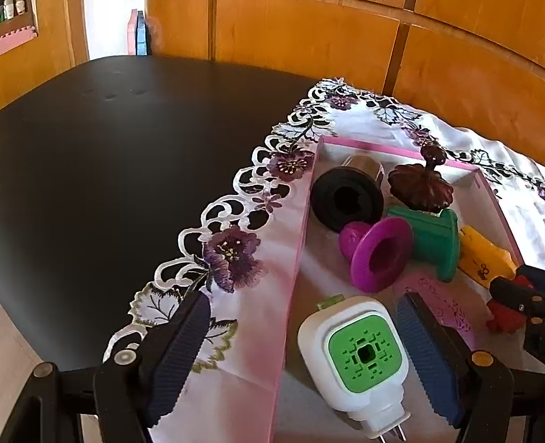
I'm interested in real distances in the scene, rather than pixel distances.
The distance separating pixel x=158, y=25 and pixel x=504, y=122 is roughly 32.7 in.
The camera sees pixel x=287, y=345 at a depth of 7.2 in.
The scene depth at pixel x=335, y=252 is 9.3 in.
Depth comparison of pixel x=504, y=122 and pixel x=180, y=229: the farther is pixel x=504, y=122.
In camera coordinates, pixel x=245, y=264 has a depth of 9.0 in.
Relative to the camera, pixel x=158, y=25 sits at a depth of 25.4 in.
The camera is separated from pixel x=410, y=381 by 6.4 in.
